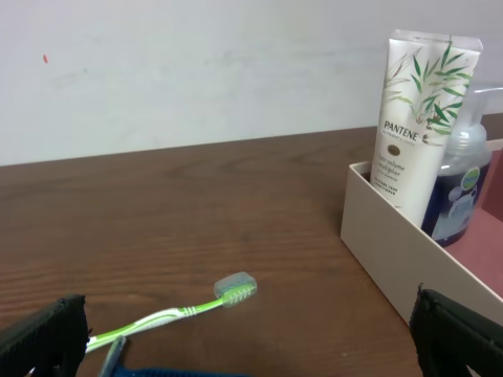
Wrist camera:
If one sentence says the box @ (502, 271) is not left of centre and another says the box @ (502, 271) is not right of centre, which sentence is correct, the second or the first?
the first

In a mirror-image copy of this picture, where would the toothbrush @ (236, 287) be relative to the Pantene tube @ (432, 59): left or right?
right

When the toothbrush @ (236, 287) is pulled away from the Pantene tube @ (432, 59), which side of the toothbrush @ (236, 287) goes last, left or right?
right

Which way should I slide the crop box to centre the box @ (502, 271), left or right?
right

